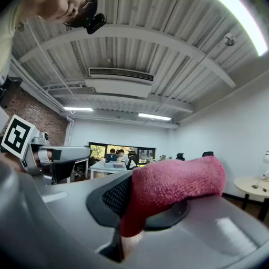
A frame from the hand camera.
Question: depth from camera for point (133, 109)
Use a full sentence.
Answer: From the lens, point (133, 109) is about 3.33 m away.

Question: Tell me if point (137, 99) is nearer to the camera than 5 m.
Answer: Yes

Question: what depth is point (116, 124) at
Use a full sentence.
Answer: The distance between the camera and point (116, 124) comes out to 4.09 m.

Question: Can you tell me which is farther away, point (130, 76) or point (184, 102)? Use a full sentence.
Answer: Ranking point (130, 76) and point (184, 102) by depth, the farther comes out as point (184, 102).

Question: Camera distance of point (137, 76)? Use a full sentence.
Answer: The distance from the camera to point (137, 76) is 1.43 m.

